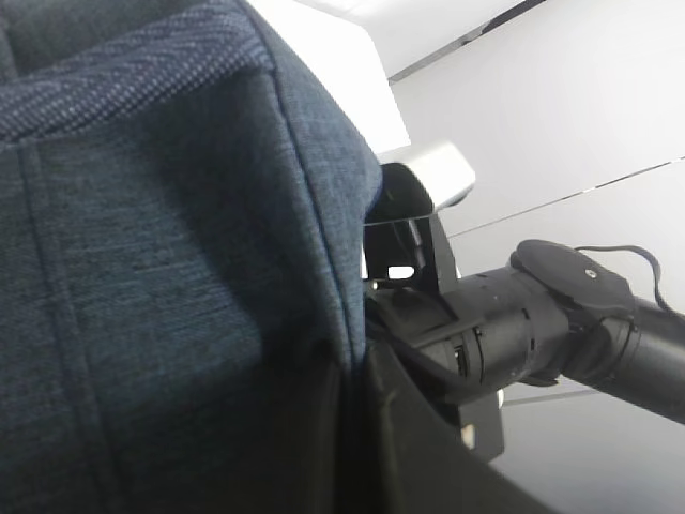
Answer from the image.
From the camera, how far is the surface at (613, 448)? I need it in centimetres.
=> The range from the camera to the surface at (613, 448) is 121.8 centimetres.
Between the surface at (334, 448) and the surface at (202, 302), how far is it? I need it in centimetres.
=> The real-world distance between the surface at (202, 302) and the surface at (334, 448) is approximately 3.9 centimetres.
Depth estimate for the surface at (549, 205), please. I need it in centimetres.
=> From where the picture was taken, the surface at (549, 205) is about 95.9 centimetres away.
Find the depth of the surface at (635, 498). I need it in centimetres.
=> Relative to the camera, the surface at (635, 498) sits at a depth of 121.5 centimetres.
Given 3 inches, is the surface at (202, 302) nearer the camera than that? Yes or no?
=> No
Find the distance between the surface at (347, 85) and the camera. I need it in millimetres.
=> Seen from the camera, the surface at (347, 85) lies at a depth of 730 millimetres.
